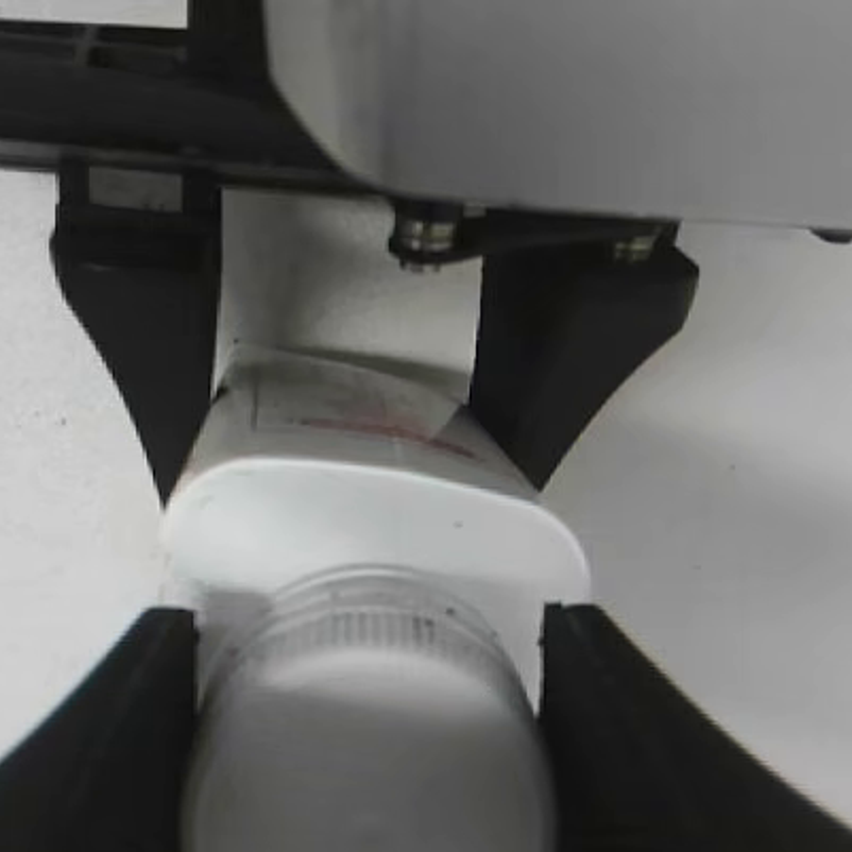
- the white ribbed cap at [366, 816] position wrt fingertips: left 0.0in; down 0.1in; back 0.7in
